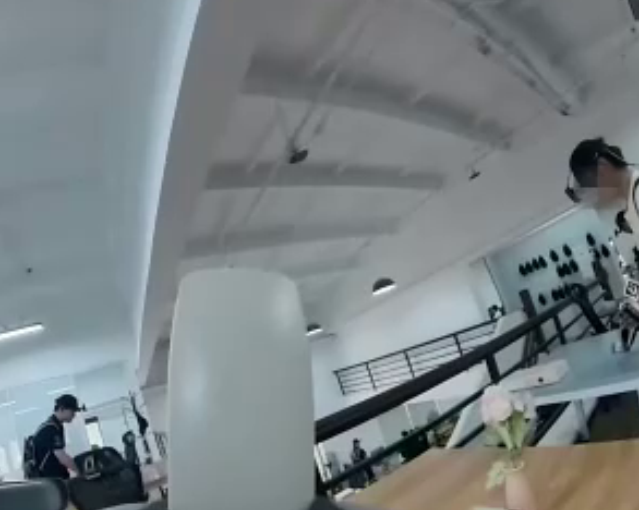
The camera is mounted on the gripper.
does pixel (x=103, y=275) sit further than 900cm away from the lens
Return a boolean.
false
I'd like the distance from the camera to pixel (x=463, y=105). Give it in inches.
178.6in
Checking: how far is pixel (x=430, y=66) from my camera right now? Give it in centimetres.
364.1cm
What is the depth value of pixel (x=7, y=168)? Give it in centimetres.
225.3cm
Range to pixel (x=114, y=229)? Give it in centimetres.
372.1cm
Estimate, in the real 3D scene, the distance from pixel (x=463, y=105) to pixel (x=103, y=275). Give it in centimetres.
568.8cm
